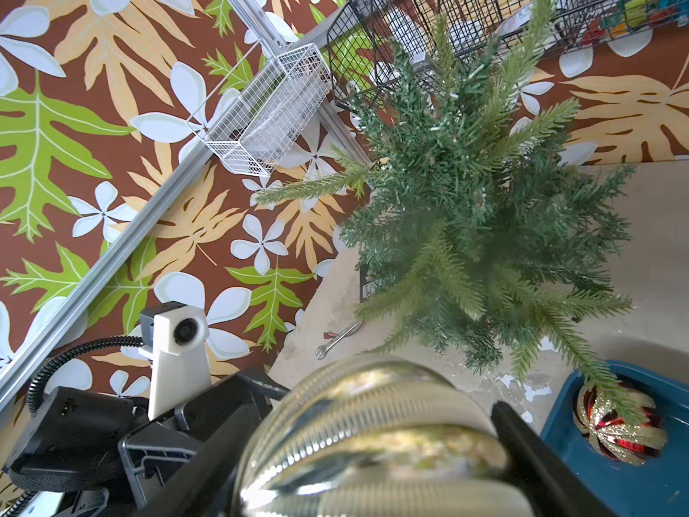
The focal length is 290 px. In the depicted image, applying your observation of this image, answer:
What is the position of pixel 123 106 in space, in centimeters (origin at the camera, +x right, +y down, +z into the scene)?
(-40.3, -26.1, 57.0)

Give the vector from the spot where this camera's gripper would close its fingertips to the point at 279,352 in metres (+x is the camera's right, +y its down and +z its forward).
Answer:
(-0.188, 0.198, 0.747)

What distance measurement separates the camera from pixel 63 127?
1.734 ft

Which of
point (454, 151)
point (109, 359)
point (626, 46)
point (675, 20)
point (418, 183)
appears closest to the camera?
point (454, 151)

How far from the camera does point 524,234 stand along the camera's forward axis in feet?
0.778

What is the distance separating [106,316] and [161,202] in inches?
8.90

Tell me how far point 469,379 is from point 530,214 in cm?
29.9

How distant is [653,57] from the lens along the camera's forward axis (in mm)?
342

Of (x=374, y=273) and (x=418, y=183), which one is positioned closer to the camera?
(x=418, y=183)

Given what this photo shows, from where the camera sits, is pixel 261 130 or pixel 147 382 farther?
pixel 147 382

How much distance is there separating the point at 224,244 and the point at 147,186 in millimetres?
180

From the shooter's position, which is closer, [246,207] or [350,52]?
[350,52]

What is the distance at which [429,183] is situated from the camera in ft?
0.786

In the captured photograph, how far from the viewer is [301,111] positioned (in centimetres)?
60.3

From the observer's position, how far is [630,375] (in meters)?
0.279

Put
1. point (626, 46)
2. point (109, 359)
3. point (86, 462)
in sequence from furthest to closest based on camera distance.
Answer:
point (109, 359) > point (626, 46) > point (86, 462)

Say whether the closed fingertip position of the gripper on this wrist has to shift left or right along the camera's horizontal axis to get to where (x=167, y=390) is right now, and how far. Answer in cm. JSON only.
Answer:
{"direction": "left", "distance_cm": 15.2}

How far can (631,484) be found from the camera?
27.8 centimetres

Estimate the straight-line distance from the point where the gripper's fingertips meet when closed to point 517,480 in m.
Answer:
0.043

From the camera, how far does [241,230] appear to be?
73.0cm

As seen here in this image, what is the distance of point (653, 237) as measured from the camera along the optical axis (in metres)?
0.370

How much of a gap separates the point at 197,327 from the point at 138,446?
3.33 inches

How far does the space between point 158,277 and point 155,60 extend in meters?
0.393

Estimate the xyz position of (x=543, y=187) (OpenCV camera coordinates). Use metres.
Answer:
(0.178, -0.059, 0.244)

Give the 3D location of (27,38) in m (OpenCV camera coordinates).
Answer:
(-0.487, -0.317, 0.493)

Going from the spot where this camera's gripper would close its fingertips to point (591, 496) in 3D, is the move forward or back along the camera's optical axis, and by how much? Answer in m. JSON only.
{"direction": "back", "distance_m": 0.042}

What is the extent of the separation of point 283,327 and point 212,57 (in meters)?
0.622
